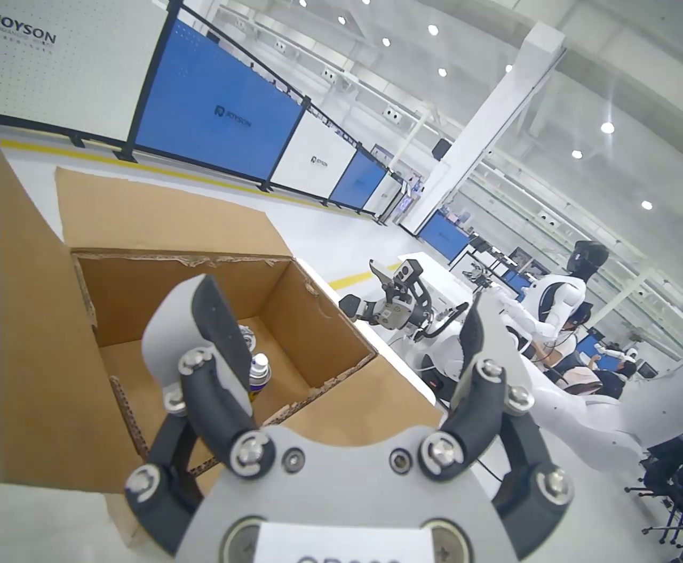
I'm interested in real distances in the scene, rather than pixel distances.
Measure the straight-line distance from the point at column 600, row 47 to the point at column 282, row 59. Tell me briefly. They're about 592 cm apart.
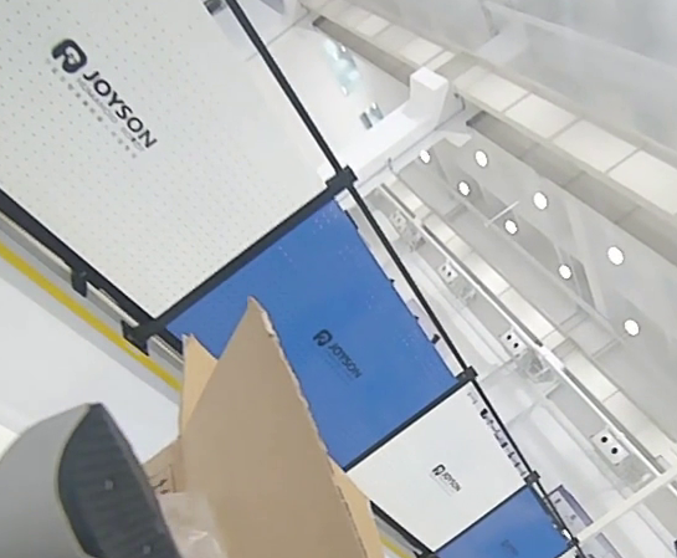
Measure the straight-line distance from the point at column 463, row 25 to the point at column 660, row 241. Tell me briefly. They're about 402 cm apart.
